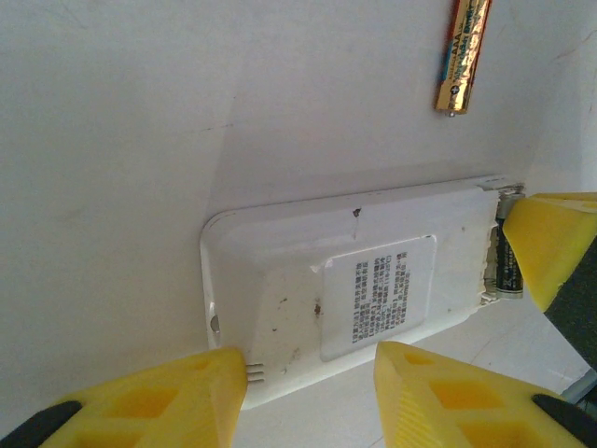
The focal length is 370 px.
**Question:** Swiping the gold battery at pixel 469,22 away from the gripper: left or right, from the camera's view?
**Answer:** right

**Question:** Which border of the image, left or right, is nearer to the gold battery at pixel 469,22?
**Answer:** right

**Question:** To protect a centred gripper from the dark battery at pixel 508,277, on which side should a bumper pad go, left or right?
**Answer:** right

